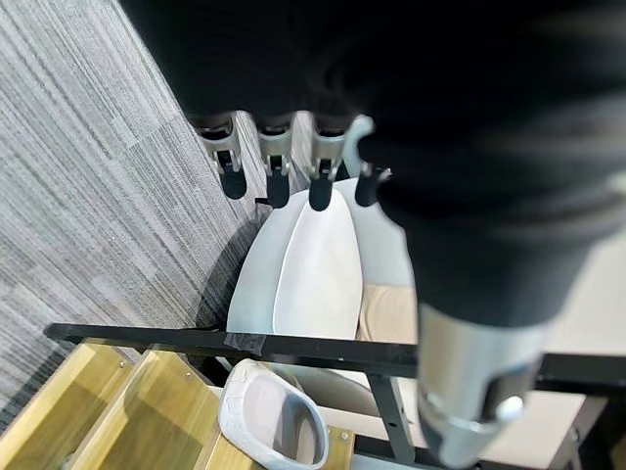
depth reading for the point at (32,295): 55.5cm.
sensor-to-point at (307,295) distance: 74.1cm.
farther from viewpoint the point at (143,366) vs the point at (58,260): The point at (58,260).
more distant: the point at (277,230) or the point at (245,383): The point at (277,230).
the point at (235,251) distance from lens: 105.4cm.
